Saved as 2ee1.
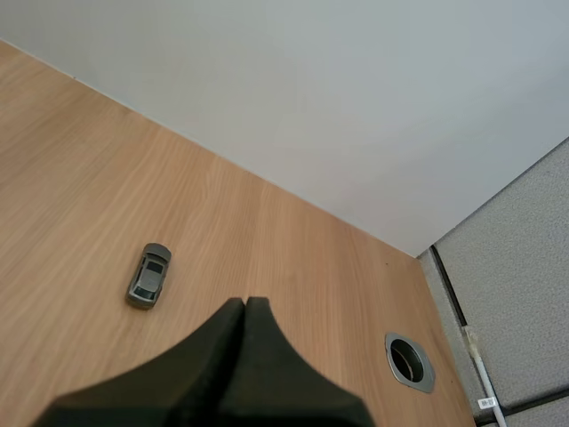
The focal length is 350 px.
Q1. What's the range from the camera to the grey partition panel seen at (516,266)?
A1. 47.0 cm

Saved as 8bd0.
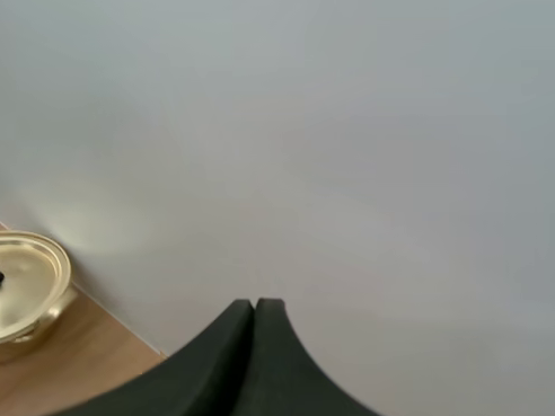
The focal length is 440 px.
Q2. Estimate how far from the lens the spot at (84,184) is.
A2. 47.6 cm

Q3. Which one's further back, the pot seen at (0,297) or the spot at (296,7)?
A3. the pot seen at (0,297)

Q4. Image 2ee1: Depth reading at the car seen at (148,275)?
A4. 29.8 cm

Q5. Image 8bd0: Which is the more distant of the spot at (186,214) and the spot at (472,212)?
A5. the spot at (186,214)

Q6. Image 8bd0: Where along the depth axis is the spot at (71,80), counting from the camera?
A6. 39.0 cm

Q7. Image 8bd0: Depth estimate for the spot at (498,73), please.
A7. 18.7 cm

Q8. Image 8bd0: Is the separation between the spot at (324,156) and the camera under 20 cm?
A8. no

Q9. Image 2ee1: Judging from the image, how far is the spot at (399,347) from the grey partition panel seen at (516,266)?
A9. 19.7 cm

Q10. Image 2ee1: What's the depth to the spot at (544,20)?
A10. 38.3 cm

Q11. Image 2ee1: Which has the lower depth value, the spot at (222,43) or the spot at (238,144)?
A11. the spot at (222,43)

